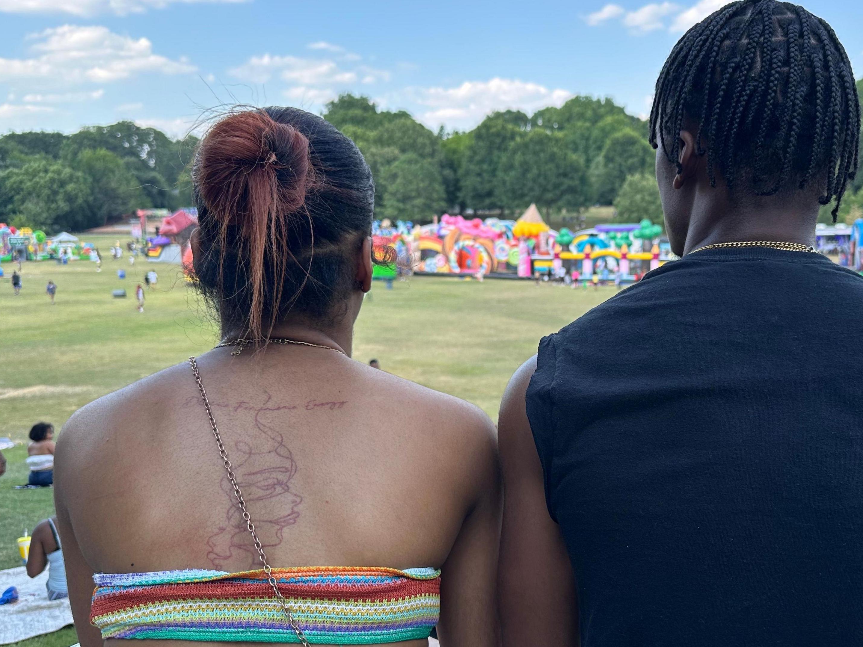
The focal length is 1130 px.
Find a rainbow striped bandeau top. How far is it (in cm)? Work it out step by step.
Pixel: (260, 608)
Endpoints: (91, 604), (436, 604)
Apparent span = 436 - 91 = 345 px
Real span ~ 31.3 cm
Depth = focal length * real span / apparent span = 1130 * 31.3 / 345 = 102.5 cm
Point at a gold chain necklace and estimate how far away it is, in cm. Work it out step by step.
Pixel: (272, 341)
Endpoints: (216, 345), (350, 356)
Apparent span = sqrt((350 - 216)**2 + (356 - 345)**2) = 134 px
Real span ~ 13.7 cm
Depth = focal length * real span / apparent span = 1130 * 13.7 / 134 = 115.5 cm
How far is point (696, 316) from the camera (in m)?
0.965
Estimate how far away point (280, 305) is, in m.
1.158
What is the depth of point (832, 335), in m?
0.947
